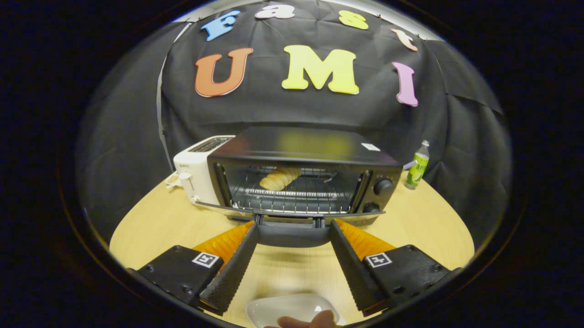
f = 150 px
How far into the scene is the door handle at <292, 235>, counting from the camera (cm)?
Approximately 13.3 centimetres.
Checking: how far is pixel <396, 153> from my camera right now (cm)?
Approximately 64.8 centimetres.
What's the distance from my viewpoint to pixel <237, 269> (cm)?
Approximately 6.9 centimetres.
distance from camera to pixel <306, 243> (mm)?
Approximately 137 millimetres.
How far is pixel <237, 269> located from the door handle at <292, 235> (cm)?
Approximately 7.4 centimetres.
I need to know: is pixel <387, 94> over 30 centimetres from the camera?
Yes.
